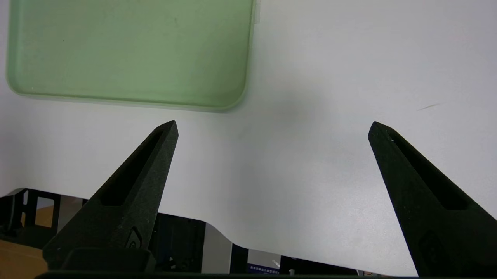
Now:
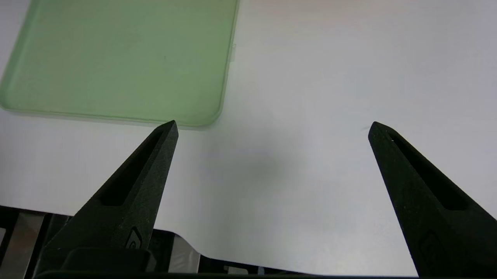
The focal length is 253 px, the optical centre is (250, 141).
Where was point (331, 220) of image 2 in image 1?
[374, 213]
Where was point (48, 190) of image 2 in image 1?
[76, 178]
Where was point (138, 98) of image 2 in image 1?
[150, 76]
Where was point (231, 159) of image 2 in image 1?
[260, 145]
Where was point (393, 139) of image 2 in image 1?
on the gripper
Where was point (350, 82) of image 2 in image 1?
[408, 45]
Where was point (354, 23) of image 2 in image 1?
out of view
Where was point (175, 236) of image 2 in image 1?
[206, 224]
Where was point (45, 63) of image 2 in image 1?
[46, 37]
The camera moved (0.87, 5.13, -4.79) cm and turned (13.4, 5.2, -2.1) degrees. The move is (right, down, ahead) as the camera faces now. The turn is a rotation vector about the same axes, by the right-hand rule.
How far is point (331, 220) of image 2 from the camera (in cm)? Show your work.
Match in image 1: (374, 213)
Lens distortion: small
Without the rotation = (374, 213) rotated by (-13.4, -5.2, 2.1) degrees = (354, 283)
Disparity in y = 283 - 220 = 63 px
Pixels from centre = 283 - 141 = 142 px
Depth = (focal length * move down - pixels from centre * move ahead) / disparity = (253 * 5.13 - 142 * (-4.79)) / 63 = (1297.89 - (-680.18)) / 63 = 1978.07 / 63 = 31.4 cm
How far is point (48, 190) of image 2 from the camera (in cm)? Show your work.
Match in image 1: (76, 178)
Lens distortion: small
Without the rotation = (76, 178) rotated by (-13.4, -5.2, 2.1) degrees = (24, 239)
Disparity in y = 239 - 190 = 49 px
Pixels from centre = 239 - 141 = 98 px
Depth = (focal length * move down - pixels from centre * move ahead) / disparity = (253 * 5.13 - 98 * (-4.79)) / 49 = (1297.89 - (-469.42)) / 49 = 1767.31 / 49 = 36.1 cm
